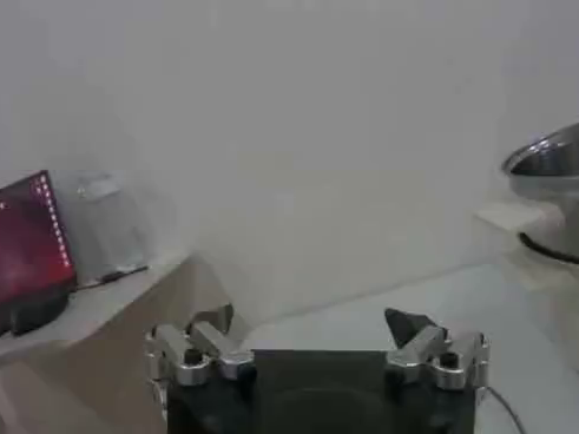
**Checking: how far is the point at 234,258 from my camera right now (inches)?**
32.1 in

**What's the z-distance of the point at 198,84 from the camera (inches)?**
28.9 in

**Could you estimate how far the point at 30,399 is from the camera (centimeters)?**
102.1 cm

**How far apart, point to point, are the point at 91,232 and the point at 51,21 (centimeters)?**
42.8 cm

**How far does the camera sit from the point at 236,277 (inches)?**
32.5 in

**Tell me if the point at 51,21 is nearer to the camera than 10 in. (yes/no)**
no

